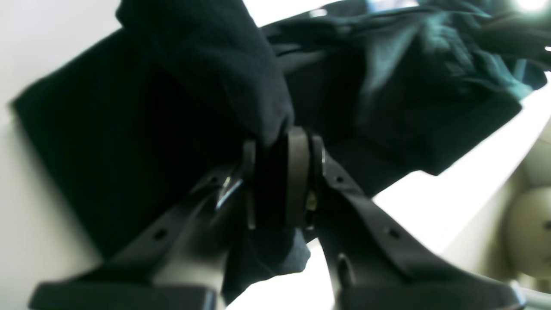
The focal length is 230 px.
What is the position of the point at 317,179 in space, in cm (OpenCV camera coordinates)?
(1.4, 0.9, 9.2)

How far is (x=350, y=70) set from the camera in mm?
195

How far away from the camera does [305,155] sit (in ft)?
0.314

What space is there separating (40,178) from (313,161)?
165 mm

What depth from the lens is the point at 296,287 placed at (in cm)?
18.1

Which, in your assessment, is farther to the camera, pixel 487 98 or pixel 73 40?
pixel 487 98

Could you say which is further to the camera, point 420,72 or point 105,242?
point 420,72

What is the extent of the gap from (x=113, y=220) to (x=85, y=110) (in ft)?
0.224

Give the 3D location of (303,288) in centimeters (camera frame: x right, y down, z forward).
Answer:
(1.8, 10.2, 18.3)

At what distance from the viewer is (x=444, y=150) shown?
0.212 m

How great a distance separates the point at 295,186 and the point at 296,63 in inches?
4.82

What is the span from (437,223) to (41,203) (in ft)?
1.086

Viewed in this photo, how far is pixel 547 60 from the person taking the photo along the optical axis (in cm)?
19.0

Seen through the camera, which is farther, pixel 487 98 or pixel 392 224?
pixel 487 98

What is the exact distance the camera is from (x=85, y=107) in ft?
0.455

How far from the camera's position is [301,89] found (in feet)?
0.612

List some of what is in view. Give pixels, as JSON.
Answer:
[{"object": "shirt", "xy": [388, 86]}]

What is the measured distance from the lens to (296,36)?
0.614ft
